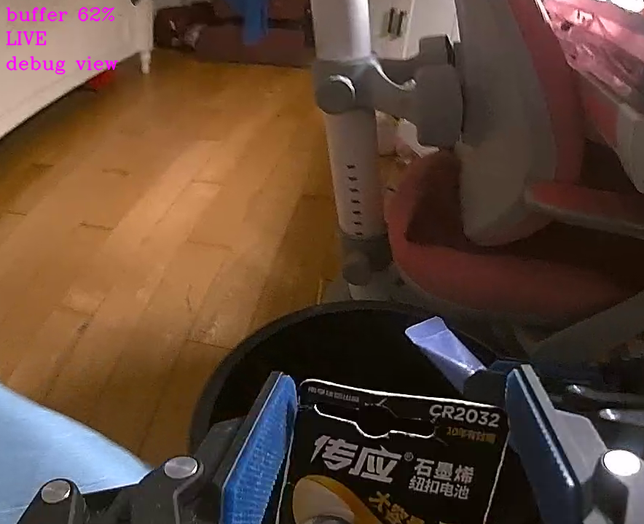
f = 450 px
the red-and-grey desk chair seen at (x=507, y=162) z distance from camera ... 0.440 meters.
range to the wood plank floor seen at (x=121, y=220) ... 1.235 meters.
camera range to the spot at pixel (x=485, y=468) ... 0.104 meters.
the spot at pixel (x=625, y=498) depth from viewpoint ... 0.056 meters.
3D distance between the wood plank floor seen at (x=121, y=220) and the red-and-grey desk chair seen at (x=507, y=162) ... 1.123 meters.
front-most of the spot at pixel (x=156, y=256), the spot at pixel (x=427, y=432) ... The spot at pixel (x=427, y=432).
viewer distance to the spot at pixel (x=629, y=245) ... 0.465 meters.
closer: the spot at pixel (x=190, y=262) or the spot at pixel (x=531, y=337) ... The spot at pixel (x=531, y=337).
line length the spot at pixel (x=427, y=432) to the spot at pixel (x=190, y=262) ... 1.063 meters.
